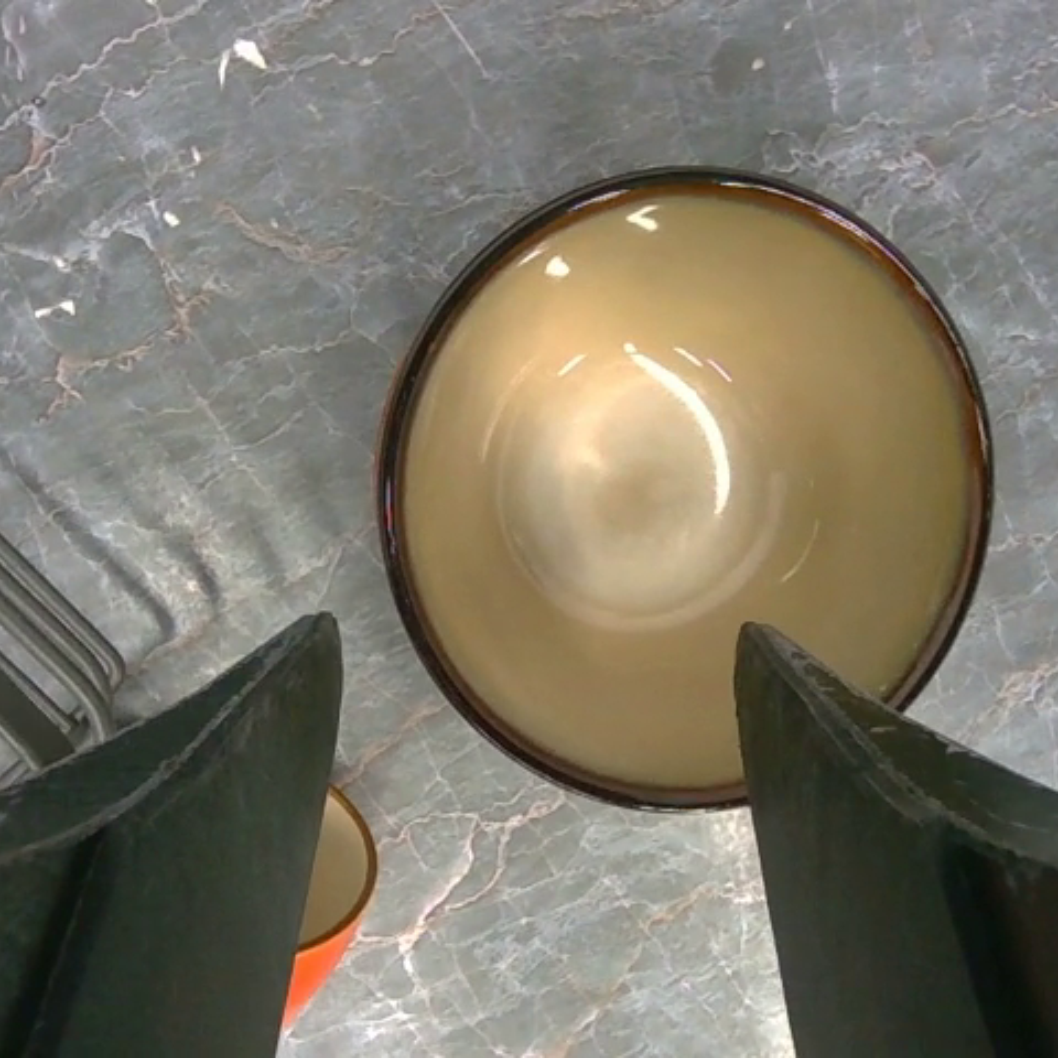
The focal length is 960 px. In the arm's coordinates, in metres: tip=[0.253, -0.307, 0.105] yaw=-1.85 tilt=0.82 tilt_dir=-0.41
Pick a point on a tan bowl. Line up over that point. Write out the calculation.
Tan bowl: pixel (684, 463)
Where the gripper would land: (516, 614)
Offset right in the image ~ 0.040 m
Offset up in the image ~ 0.029 m
Image right, in the arm's axes = (cos(yaw), sin(yaw)) = (cos(-1.85), sin(-1.85)) = (-0.276, -0.961)
Image up, in the arm's axes = (-sin(yaw), cos(yaw)) = (0.961, -0.276)
Move = offset right * image right + offset up * image up = 0.040 * (-0.276, -0.961) + 0.029 * (0.961, -0.276) = (0.017, -0.046) m
Target = tip + move = (0.253, -0.307) + (0.017, -0.046) = (0.270, -0.353) m
Length of the move = sqrt(0.017**2 + (-0.046)**2) = 0.049 m
Already lined up (within 0.02 m)? 0.049 >= 0.02, so no
